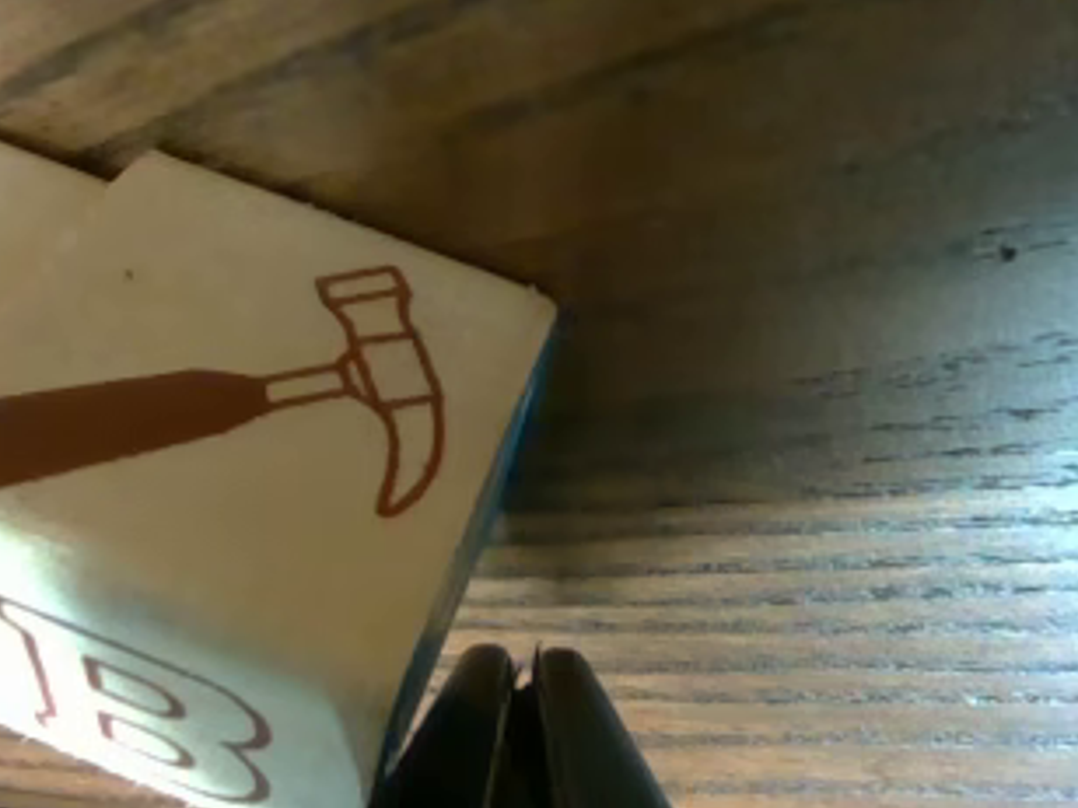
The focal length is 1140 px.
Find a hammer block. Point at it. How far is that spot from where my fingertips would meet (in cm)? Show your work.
Where the fingertips would meet: at (512, 709), depth ≈ 9.5 cm
Hammer block: at (229, 424), depth ≈ 6.7 cm
Ahead = object depth - fingertip depth = 6.7 - 9.5 = -2.8 cm
Right of the fingertips ≈ -1.7 cm
Down from the fingertips ≈ -2.7 cm
Straight-line distance = √(ahead² + right² + down²) = √((-2.8)² + (-1.7)² + (-2.7)²) = 4.2 cm
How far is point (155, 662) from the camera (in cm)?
6.3
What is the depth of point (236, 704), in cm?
6.3
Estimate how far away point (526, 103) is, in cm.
6.6
